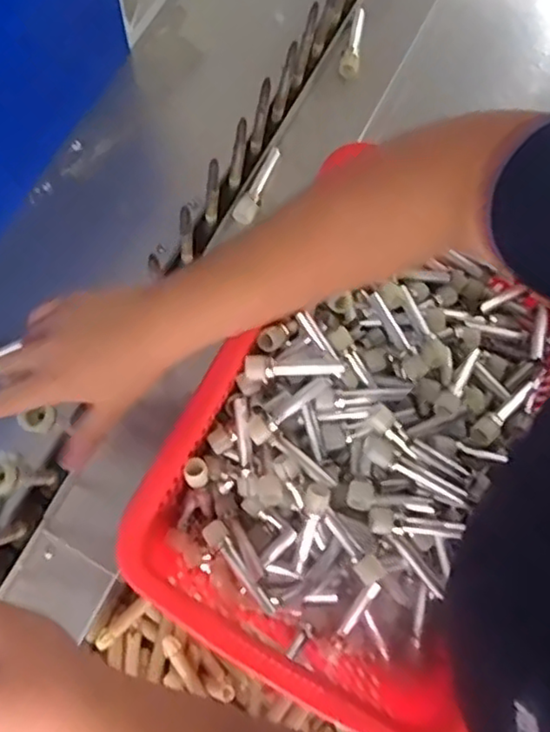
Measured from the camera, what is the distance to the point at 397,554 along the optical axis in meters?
0.662

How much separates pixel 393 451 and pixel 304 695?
8.62 inches

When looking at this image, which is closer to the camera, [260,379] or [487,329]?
[260,379]

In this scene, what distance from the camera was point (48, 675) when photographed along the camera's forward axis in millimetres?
341

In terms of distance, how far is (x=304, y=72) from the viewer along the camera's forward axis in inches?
26.37

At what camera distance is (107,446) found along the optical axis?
730 millimetres

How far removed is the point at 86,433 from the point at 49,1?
0.582 metres

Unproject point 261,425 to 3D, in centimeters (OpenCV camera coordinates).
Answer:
(-1.5, 5.6, 62.3)

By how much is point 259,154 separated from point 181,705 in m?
0.510

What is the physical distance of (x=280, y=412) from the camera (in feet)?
2.132

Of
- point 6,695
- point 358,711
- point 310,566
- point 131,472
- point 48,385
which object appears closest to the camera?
point 6,695

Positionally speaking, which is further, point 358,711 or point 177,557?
point 177,557

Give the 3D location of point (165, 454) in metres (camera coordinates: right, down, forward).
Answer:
(-0.108, 0.084, 0.624)

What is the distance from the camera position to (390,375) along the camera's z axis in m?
0.667

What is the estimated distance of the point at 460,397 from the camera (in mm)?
631

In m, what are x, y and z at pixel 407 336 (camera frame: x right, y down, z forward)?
(0.136, -0.033, 0.667)

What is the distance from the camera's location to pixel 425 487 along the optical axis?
2.064ft

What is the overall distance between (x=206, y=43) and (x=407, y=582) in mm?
630

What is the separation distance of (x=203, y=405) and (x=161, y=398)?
0.150 meters

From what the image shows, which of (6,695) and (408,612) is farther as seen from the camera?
(408,612)

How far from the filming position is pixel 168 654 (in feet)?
2.174

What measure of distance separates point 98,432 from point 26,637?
13.7 centimetres

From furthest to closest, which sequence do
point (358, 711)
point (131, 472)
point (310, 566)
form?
point (131, 472), point (310, 566), point (358, 711)
